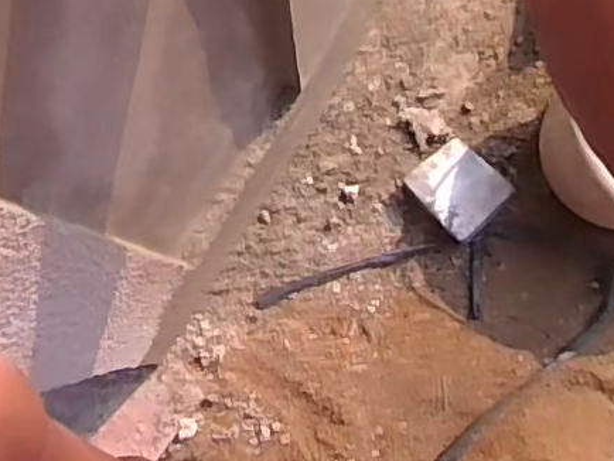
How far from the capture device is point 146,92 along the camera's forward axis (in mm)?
382

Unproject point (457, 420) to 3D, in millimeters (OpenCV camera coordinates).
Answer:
(141, 178, 757)

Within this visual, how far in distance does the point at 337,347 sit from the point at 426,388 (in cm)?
9.3

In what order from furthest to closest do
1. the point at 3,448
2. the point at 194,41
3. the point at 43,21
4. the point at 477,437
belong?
the point at 477,437, the point at 194,41, the point at 43,21, the point at 3,448

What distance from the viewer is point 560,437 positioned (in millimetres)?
767

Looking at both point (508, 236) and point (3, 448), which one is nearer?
point (3, 448)

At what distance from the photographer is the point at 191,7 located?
0.38 meters

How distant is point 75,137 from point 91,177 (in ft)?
0.15

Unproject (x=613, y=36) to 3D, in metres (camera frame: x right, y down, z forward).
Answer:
(0.113, -0.072, 0.296)

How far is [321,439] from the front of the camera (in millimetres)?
763

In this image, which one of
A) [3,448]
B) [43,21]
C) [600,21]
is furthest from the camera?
[600,21]

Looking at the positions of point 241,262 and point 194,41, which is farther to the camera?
point 241,262

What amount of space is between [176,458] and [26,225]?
50.5 cm

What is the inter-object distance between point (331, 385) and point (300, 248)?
136 mm

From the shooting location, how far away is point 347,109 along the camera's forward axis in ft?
2.66

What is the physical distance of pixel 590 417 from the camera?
780mm

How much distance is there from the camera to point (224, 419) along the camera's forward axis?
77.0cm

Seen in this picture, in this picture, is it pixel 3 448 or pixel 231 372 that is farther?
pixel 231 372

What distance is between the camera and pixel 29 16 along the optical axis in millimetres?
256

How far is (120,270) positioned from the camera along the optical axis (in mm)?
450

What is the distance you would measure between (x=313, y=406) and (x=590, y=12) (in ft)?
1.79

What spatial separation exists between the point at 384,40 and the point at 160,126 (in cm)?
43.7

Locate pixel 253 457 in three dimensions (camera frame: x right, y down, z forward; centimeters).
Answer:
(-5.1, 21.7, 76.4)
